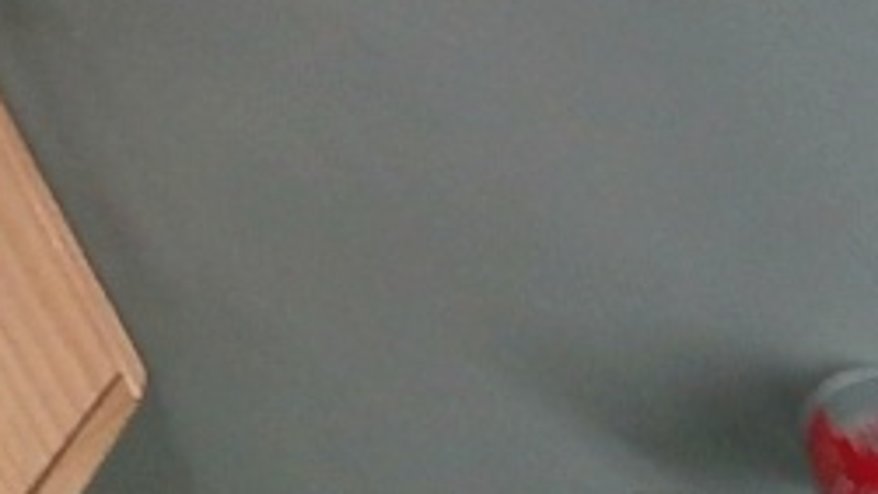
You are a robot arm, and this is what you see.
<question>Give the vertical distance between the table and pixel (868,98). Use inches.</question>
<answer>0.0 inches</answer>
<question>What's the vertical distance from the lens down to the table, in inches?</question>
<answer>19.3 inches</answer>
